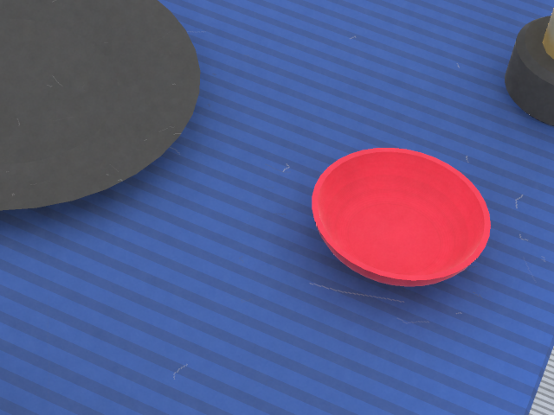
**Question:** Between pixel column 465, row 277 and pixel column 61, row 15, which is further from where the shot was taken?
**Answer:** Pixel column 61, row 15.

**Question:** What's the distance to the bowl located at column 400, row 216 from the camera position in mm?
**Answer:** 623 mm.

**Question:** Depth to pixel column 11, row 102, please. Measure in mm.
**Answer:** 651 mm.

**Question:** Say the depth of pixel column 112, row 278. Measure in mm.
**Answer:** 581 mm.

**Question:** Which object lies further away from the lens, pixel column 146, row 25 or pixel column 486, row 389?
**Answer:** Pixel column 146, row 25.

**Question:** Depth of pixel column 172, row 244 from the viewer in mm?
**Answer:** 600 mm.

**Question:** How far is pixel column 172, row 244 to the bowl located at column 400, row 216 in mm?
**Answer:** 119 mm.

